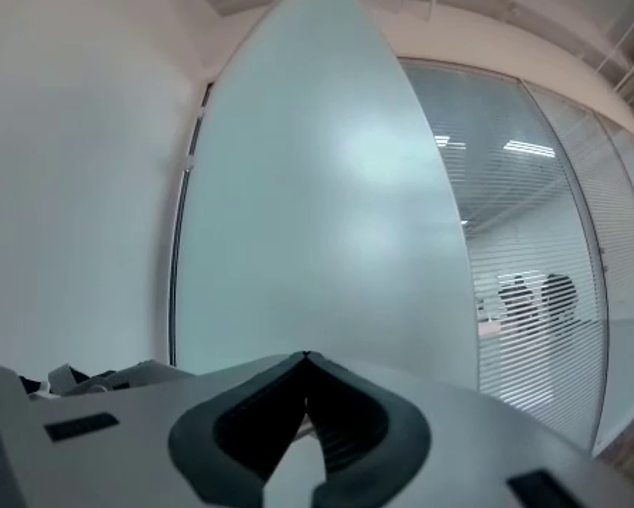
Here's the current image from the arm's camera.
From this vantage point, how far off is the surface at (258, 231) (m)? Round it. 0.72
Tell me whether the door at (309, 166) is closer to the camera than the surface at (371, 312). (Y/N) N.
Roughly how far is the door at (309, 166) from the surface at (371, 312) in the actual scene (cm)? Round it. 55
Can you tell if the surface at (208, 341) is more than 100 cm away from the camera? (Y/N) N.
